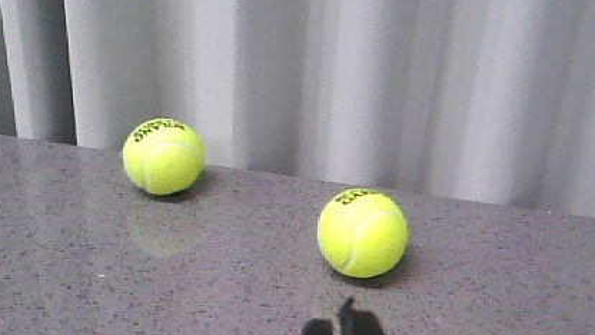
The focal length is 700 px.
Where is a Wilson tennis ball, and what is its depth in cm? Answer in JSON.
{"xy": [163, 149], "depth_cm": 59.0}
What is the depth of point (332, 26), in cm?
64.3
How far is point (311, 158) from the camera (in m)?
0.713
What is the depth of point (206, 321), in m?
0.475
